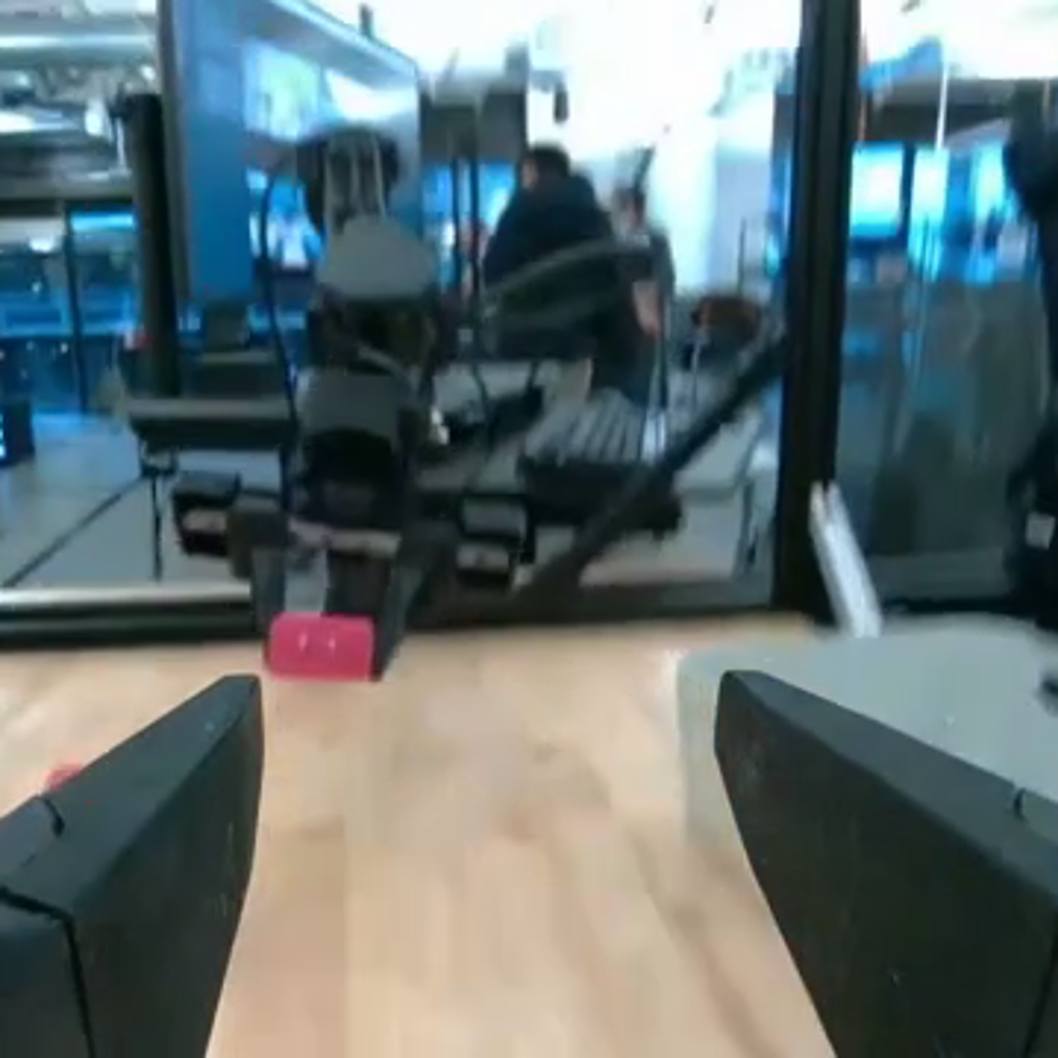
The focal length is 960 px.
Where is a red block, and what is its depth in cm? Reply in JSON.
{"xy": [321, 645], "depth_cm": 42.9}
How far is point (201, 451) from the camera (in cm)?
125.4
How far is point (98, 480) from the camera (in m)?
5.47
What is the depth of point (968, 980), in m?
0.07
